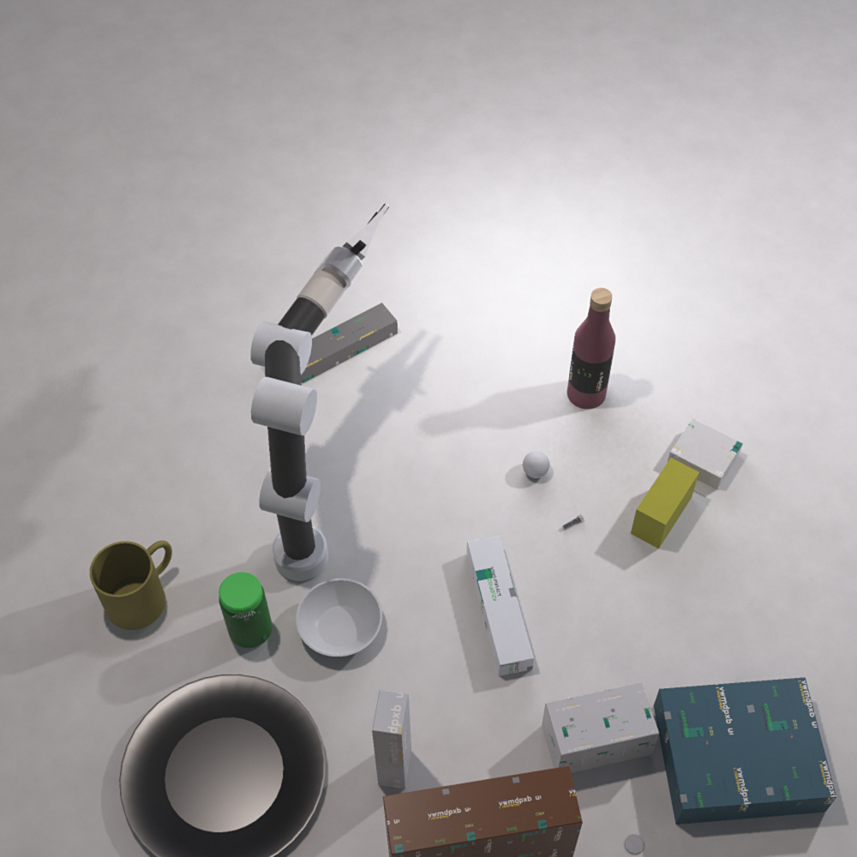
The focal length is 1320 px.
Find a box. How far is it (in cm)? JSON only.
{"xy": [350, 339], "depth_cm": 203.9}
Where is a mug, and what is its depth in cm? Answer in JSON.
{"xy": [125, 577], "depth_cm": 183.7}
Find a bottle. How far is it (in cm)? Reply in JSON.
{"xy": [592, 354], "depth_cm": 189.1}
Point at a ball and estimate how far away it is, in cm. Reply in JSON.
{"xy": [536, 464], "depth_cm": 190.4}
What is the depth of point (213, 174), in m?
2.290
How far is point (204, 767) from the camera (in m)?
1.687
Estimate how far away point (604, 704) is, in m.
1.655
